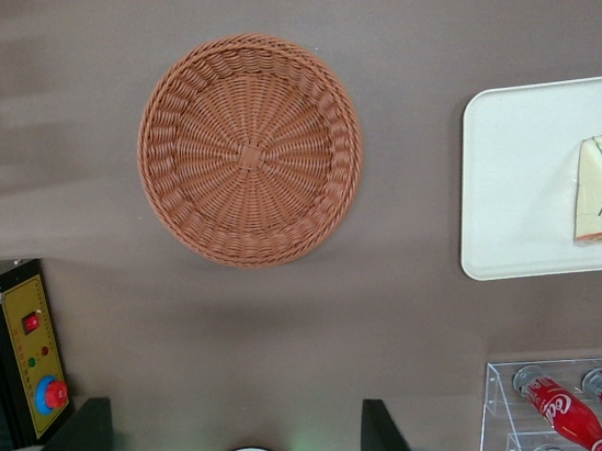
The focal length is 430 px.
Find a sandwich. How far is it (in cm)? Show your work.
Position in the image: (600, 189)
Endpoints: (597, 136), (597, 241)
Size in pixels = 241 - 136 = 105 px
Actual size ~ 14.5 cm
Distance = focal length * actual size / size in pixels = 430 * 14.5 / 105 = 59.4 cm
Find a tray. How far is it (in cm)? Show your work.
Position in the image: (515, 176)
Endpoints: (540, 85), (540, 274)
Size in pixels = 274 - 85 = 189 px
Actual size ~ 26.5 cm
Distance = focal length * actual size / size in pixels = 430 * 26.5 / 189 = 60.3 cm
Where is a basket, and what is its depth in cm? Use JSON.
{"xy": [250, 150], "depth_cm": 58.9}
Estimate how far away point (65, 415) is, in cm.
70.2
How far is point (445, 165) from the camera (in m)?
0.595
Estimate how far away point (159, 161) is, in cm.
57.8
